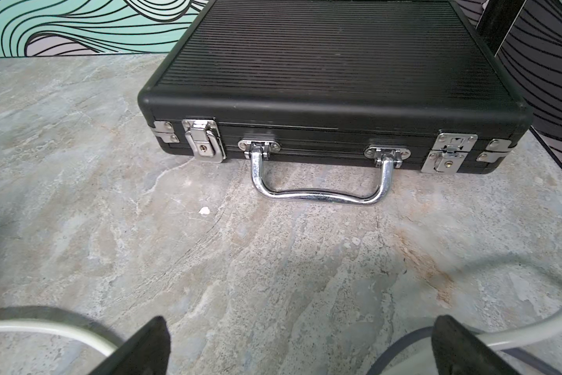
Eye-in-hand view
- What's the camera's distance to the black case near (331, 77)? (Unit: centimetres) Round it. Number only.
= 22
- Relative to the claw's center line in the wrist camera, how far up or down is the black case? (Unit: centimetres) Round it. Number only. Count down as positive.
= -6
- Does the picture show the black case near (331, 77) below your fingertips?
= no
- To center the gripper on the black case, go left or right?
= right
